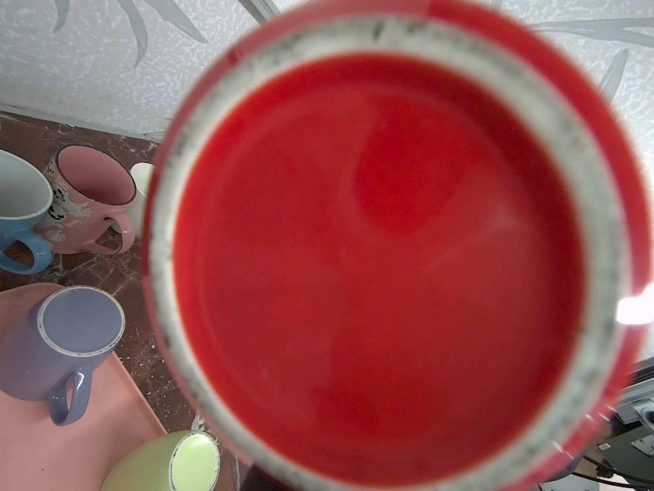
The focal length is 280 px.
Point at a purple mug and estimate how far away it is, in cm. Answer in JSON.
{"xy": [50, 350], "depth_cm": 24.9}
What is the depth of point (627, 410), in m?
0.59
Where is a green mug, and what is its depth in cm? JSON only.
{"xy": [175, 462], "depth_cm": 26.5}
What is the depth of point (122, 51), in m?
0.48
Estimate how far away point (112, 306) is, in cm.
30.8
